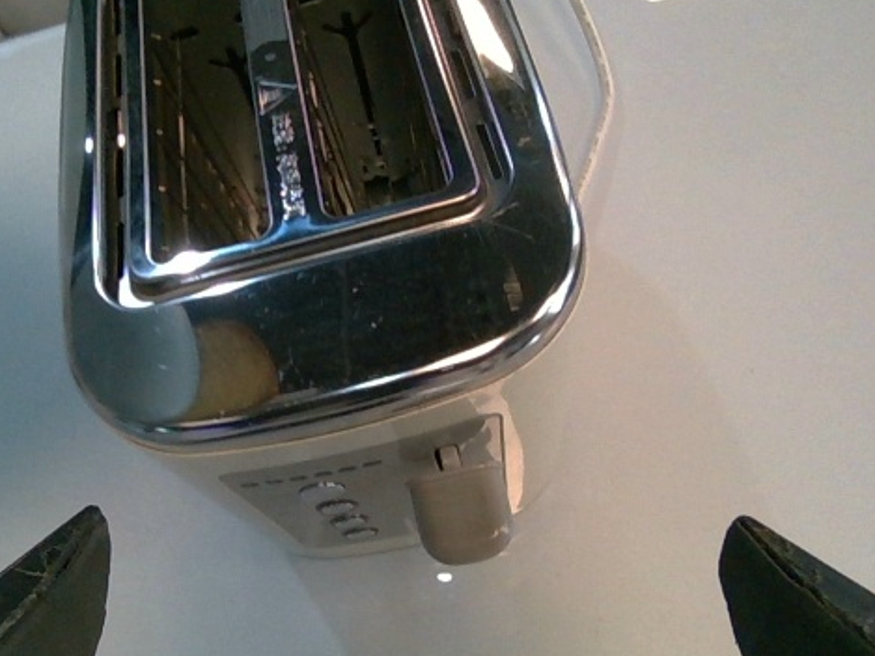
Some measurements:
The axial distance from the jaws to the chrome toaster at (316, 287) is 4.2 in.
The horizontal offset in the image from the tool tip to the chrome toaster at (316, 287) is 0.7 in left.
